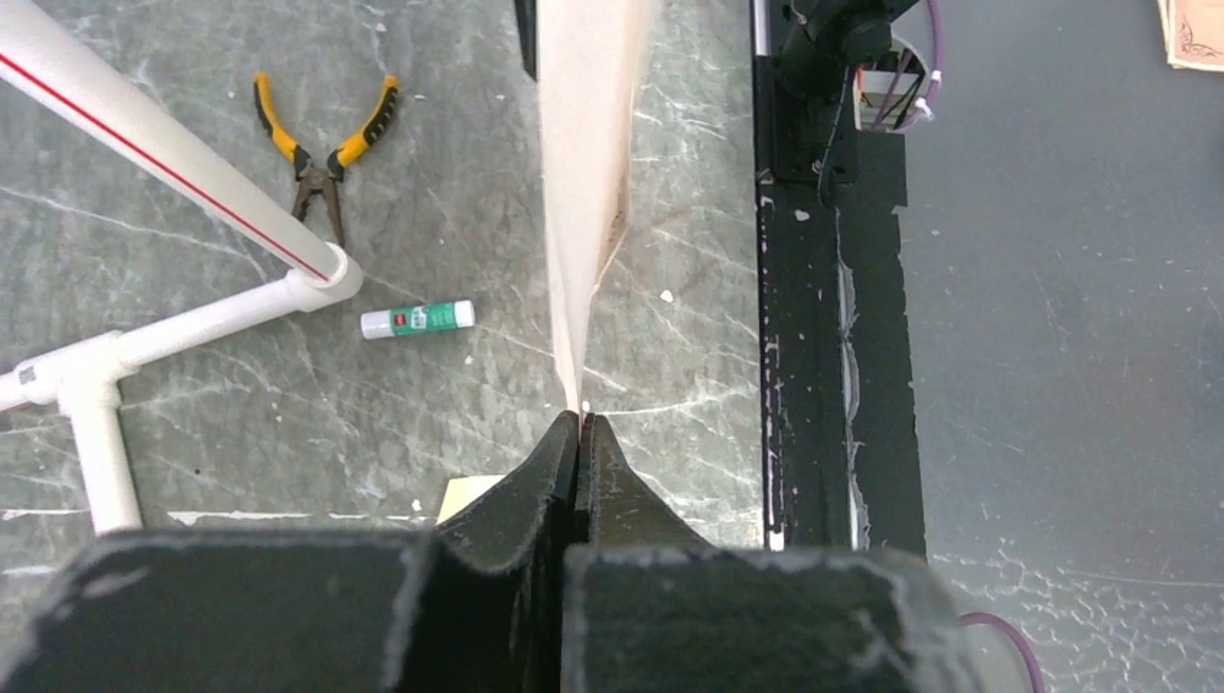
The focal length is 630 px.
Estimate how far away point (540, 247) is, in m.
0.495
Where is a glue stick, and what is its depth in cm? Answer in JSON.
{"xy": [443, 316], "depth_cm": 46.2}
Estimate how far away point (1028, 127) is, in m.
0.534
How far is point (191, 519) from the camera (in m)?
0.443
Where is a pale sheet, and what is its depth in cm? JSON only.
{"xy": [588, 32], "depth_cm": 13.0}
